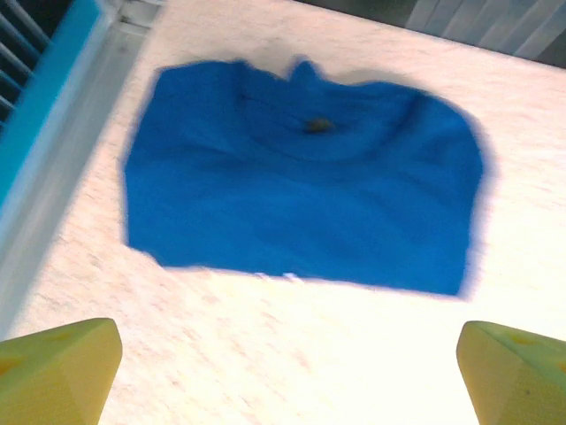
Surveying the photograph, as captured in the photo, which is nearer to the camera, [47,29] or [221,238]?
[221,238]

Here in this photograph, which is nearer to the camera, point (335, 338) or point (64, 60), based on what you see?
point (335, 338)

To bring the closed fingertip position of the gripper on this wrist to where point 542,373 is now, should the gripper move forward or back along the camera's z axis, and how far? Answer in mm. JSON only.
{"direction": "back", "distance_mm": 28}

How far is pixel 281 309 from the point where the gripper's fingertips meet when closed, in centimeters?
17.8

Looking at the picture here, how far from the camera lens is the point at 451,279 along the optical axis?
245 millimetres

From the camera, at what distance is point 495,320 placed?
26.9 centimetres

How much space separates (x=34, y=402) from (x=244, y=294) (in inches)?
8.10

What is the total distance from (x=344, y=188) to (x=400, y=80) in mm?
152

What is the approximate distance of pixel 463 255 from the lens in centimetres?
23.9

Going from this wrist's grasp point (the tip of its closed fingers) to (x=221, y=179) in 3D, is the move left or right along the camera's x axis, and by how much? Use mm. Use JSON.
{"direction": "left", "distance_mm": 43}

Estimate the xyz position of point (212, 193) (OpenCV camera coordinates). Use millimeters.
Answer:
(-47, -13, 233)

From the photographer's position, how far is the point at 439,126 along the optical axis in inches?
10.23

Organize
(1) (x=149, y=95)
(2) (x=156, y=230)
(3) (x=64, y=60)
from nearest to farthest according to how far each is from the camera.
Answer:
(2) (x=156, y=230)
(1) (x=149, y=95)
(3) (x=64, y=60)

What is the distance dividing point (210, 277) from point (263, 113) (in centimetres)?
13.3

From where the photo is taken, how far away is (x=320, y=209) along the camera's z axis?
0.239 metres

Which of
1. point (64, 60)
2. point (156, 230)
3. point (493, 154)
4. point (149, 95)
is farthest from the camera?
point (64, 60)

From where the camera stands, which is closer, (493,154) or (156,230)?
(156,230)

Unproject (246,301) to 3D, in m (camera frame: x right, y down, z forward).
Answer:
(-0.028, 0.069, 0.267)

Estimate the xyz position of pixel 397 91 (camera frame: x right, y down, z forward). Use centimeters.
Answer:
(9.4, -9.9, 28.2)

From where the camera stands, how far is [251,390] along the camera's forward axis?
9.86 inches

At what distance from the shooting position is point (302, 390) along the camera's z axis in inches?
9.90

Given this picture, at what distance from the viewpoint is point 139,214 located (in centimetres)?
22.9

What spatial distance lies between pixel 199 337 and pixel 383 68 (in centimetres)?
28.9

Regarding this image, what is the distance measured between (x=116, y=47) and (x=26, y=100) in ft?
0.321

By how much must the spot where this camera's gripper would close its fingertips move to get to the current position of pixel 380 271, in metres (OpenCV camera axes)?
(0.067, 0.007, 0.148)

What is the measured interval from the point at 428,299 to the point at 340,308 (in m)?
0.071

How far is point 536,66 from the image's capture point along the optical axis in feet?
1.092
